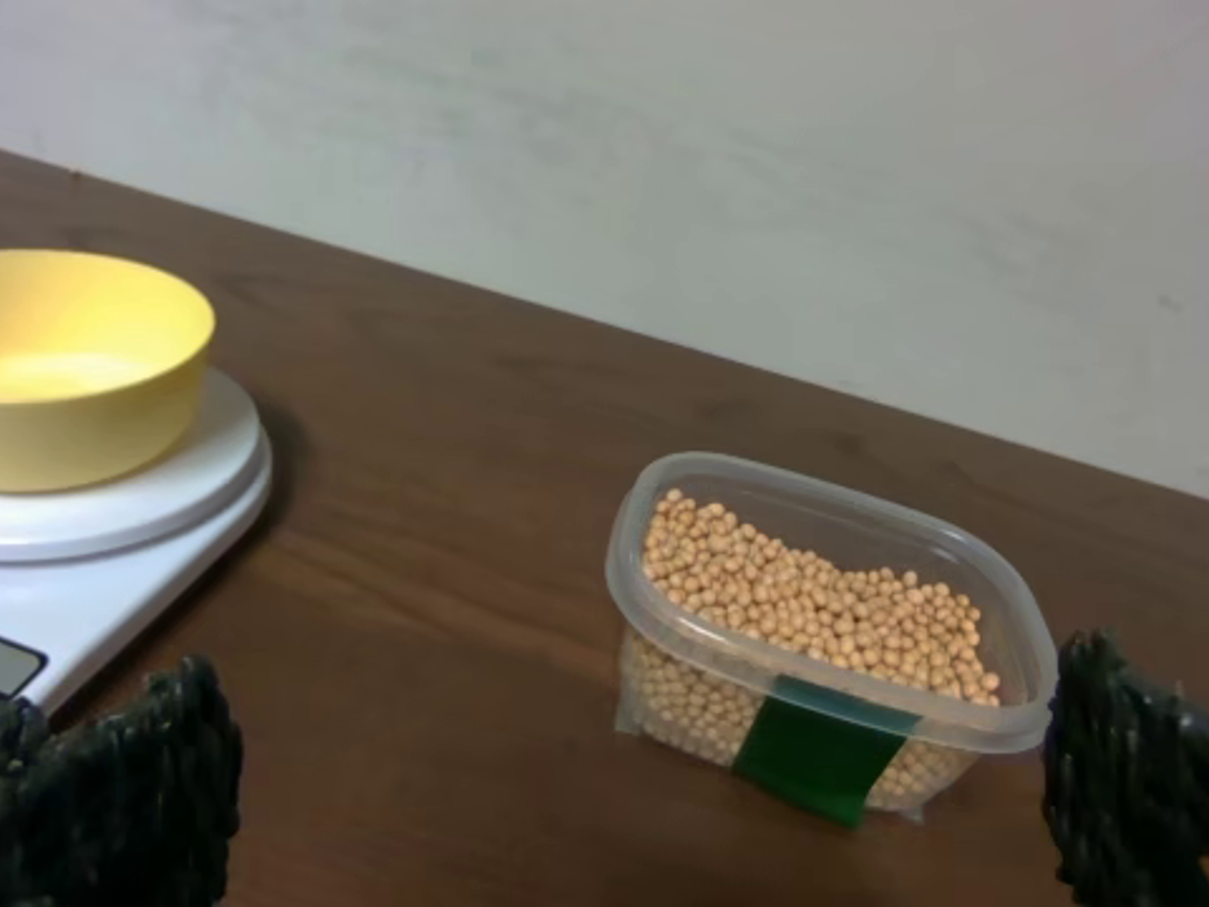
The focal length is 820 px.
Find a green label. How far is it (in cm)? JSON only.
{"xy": [814, 757], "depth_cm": 27.6}
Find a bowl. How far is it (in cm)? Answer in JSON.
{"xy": [13, 353], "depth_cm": 33.1}
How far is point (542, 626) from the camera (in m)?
0.34
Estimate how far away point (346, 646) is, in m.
0.31
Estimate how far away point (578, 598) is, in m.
0.36
